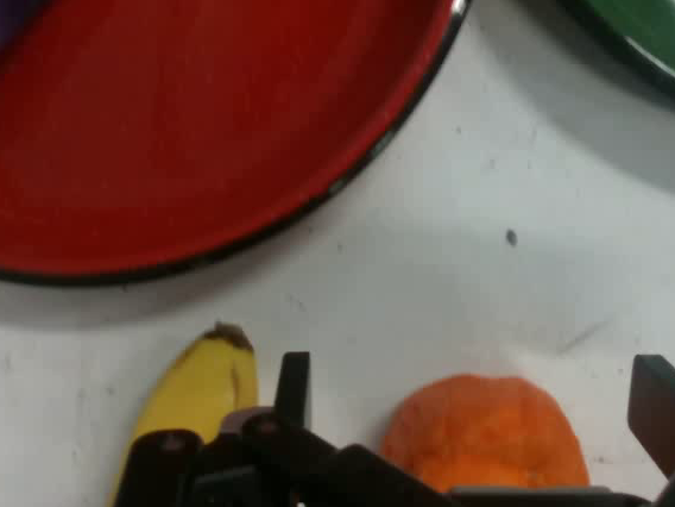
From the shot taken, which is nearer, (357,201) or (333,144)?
(333,144)

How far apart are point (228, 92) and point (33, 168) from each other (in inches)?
2.64

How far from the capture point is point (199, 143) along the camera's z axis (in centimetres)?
23.2

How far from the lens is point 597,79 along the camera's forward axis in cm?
23.1

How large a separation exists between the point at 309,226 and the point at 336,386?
2.05 inches

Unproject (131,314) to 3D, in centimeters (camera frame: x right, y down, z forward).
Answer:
(-6.7, 2.0, 23.5)

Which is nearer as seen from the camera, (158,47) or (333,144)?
(333,144)

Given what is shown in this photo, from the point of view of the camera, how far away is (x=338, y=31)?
23.3cm

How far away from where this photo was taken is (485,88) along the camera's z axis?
0.767ft

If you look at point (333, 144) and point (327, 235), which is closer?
point (333, 144)

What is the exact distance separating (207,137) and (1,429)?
11.4 centimetres

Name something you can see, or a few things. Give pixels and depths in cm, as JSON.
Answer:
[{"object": "banana", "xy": [199, 394], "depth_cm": 20.2}, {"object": "red plate", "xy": [206, 138], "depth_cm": 23.2}, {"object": "orange", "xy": [486, 432], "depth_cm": 17.7}]

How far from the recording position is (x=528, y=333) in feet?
0.742

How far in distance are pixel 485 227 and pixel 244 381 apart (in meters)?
0.090

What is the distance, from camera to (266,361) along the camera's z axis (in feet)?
0.759

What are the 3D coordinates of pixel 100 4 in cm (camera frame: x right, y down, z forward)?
(-7.9, -8.3, 24.2)

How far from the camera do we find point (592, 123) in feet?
0.756

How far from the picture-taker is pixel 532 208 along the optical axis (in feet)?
0.753
